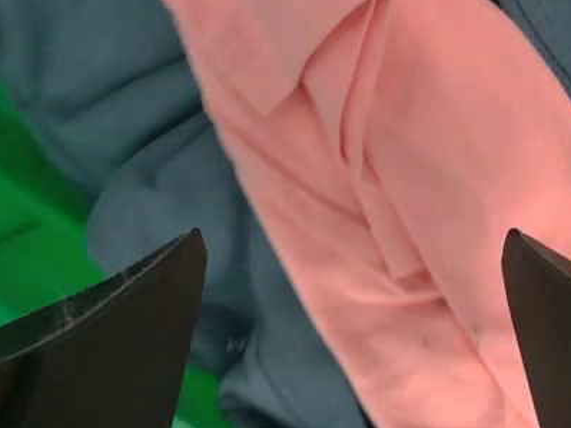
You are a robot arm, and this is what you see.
Give the horizontal offset in the image from the fingertips to the pink shirt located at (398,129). (Unit: inches) -> 0.5 inches right
How far ahead, along the approach direction, is the pink shirt from the gripper fingers? (Unit: inches) -> 1.4 inches
